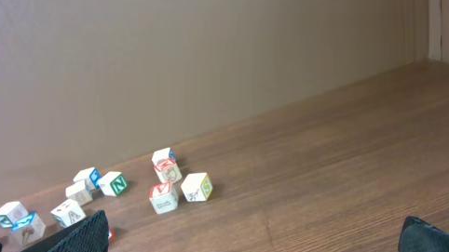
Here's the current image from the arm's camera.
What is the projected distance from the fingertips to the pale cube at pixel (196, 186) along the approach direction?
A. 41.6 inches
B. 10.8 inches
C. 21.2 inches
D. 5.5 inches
B.
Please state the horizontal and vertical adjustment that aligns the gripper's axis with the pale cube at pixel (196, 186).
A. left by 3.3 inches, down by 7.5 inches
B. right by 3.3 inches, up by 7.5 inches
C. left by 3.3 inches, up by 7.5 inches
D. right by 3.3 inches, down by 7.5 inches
A.
